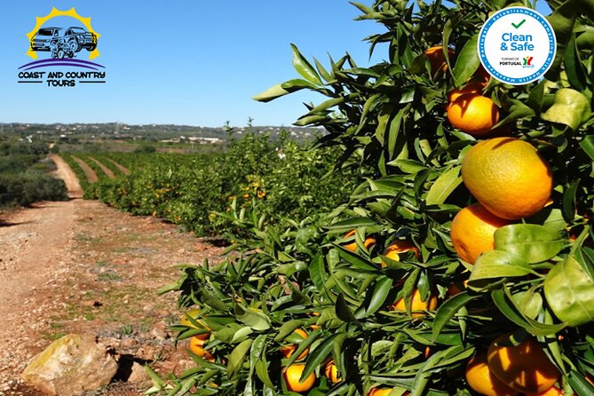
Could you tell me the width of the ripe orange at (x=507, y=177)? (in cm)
6.6
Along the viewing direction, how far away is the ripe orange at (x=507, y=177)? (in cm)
57.7
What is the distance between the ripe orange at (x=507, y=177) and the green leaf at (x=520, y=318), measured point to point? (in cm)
12.1
